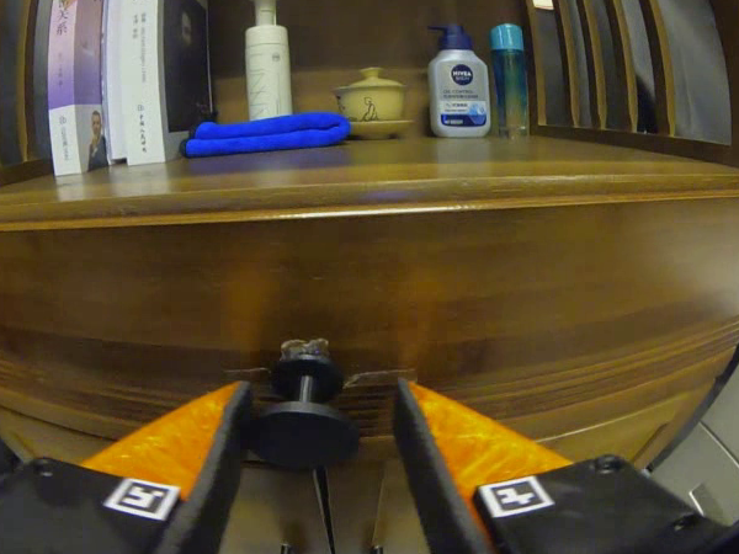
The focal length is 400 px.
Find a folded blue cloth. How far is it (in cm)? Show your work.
Position in the image: (269, 133)
Opposite edges: (188, 141), (350, 127)
Span in the image = sqrt((350 - 188)^2 + (141 - 127)^2) = 163 px
True span: about 13.3 cm
Distance = focal length * true span / span in the image = 400 * 13.3 / 163 = 32.6 cm
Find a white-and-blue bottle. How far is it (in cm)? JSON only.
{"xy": [458, 88], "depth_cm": 36.4}
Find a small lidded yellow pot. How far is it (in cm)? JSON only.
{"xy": [371, 101], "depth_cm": 36.8}
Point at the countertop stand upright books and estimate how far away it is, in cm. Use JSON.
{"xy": [134, 46], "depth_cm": 26.1}
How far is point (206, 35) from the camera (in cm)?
40.1
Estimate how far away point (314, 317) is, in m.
0.143
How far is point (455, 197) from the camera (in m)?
0.133
